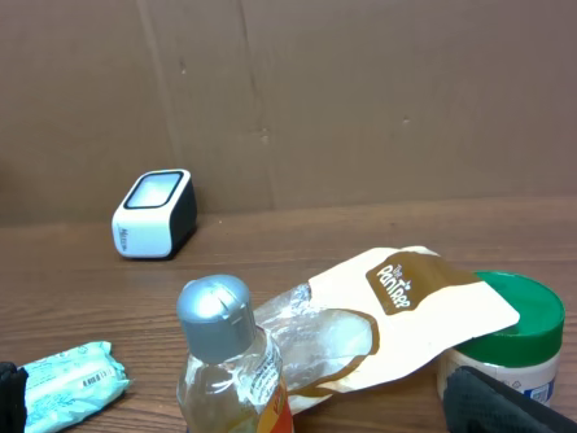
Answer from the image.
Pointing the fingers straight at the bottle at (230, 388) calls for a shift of 0.7 cm left and 6.2 cm down.
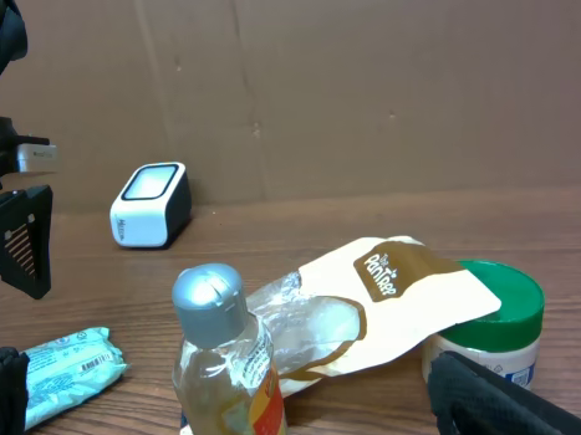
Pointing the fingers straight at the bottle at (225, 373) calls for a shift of 0.6 cm left and 6.2 cm down.
